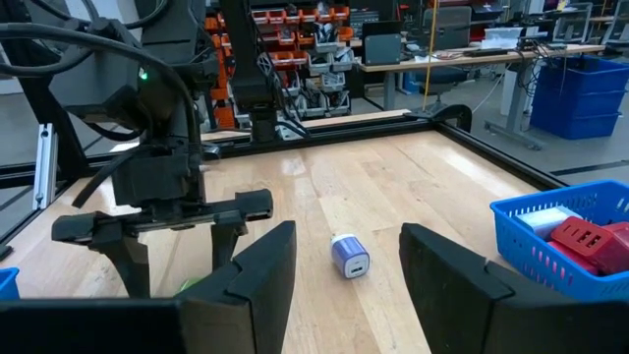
[request] How far is the red plug block near (593, 241) beyond where the jaws currently end, along the gripper axis? Roughly is fine.
[reply] 13 cm
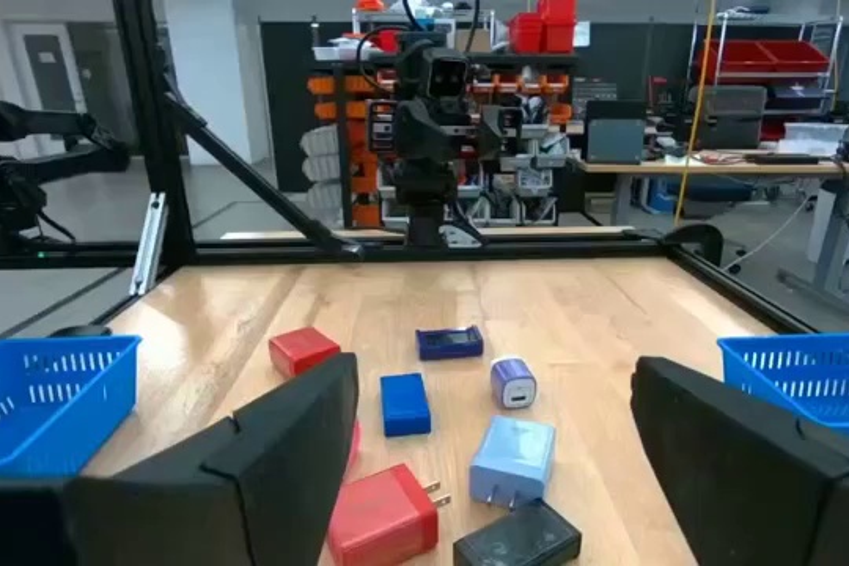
[request] How far is the blue block near (403, 392) beyond where the jaws currently end, along the gripper axis? Roughly is fine.
[reply] 25 cm
